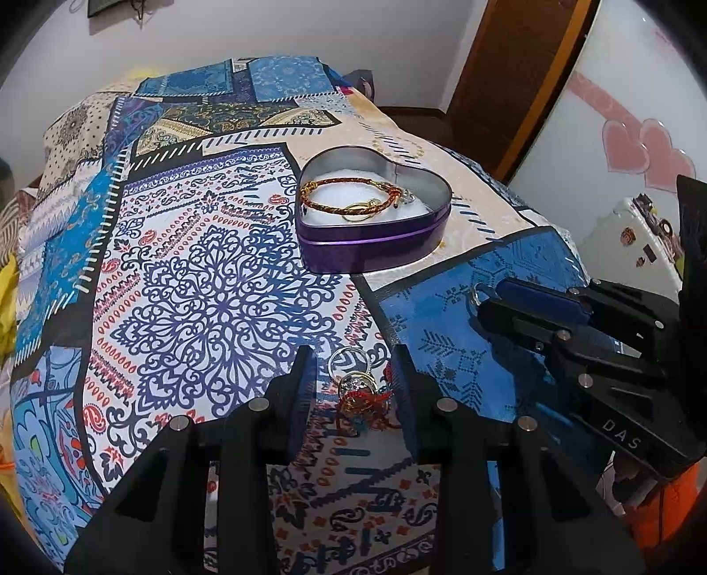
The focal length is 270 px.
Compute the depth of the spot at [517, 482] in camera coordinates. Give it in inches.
1.9 in
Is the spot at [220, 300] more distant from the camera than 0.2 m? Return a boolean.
False
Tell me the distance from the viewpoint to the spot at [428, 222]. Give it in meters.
0.145 m
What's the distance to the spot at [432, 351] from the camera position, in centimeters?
13.6 cm
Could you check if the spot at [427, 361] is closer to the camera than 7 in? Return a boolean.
True
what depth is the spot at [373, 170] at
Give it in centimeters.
18.9 cm
